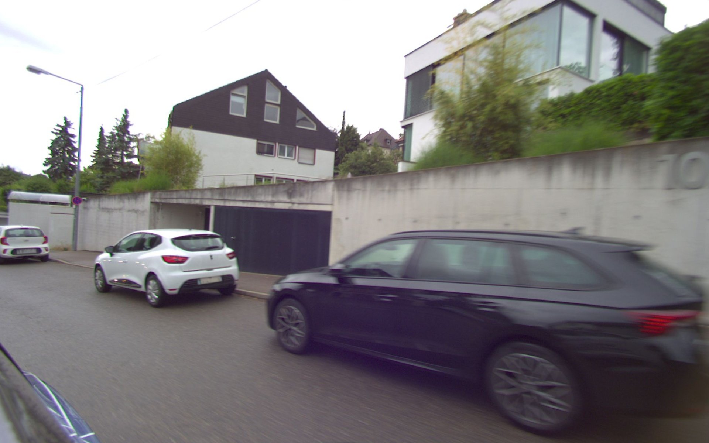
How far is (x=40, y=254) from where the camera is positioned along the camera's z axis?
14.8 metres

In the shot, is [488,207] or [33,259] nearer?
[488,207]

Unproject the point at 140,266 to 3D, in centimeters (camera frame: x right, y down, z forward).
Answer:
(-402, 88, 712)

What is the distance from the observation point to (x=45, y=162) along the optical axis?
47014 mm

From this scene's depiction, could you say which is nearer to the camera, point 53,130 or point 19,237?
point 19,237

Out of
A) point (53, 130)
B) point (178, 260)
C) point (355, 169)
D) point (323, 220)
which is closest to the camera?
point (178, 260)

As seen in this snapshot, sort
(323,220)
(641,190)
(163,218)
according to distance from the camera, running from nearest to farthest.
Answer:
(641,190)
(323,220)
(163,218)

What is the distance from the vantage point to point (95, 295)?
831 cm

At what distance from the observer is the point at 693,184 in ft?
17.4

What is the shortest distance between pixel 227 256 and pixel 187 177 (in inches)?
536

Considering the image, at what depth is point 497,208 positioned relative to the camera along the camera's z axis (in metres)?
7.09

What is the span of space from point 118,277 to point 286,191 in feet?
15.8

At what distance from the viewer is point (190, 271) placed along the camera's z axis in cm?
695

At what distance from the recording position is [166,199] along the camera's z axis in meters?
15.2

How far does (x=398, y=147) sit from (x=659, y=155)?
209 ft

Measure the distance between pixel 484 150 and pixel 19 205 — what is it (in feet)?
100.0

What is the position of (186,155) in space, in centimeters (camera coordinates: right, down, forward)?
(-840, -323, 1907)

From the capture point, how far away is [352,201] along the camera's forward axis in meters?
9.42

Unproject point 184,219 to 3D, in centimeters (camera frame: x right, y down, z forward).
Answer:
(-747, -2, 1670)

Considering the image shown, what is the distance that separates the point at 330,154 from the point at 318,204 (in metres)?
20.6

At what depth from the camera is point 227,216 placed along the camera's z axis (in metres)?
12.7

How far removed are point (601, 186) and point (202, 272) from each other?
283 inches
